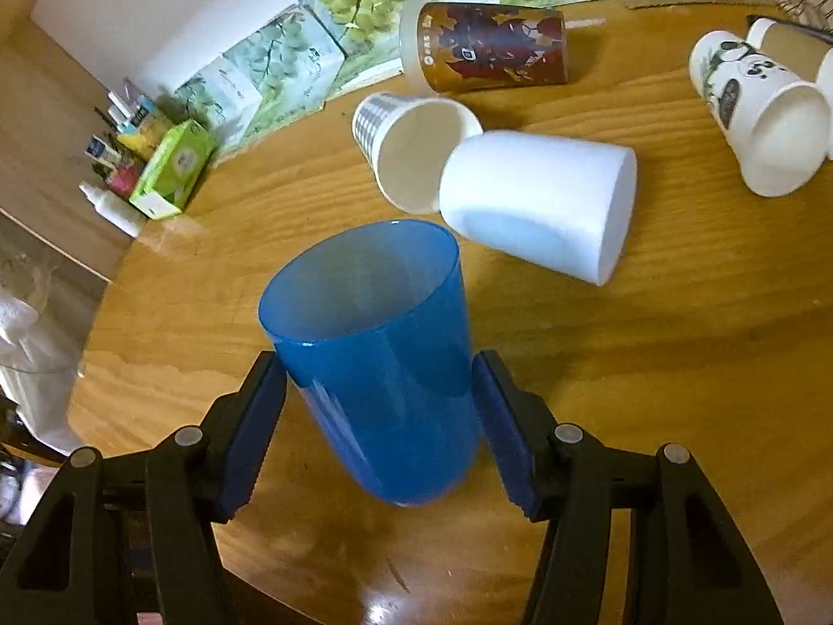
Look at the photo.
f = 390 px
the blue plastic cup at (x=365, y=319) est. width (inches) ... 2
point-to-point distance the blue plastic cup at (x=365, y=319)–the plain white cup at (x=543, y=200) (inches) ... 4
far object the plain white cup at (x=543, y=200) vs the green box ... green box
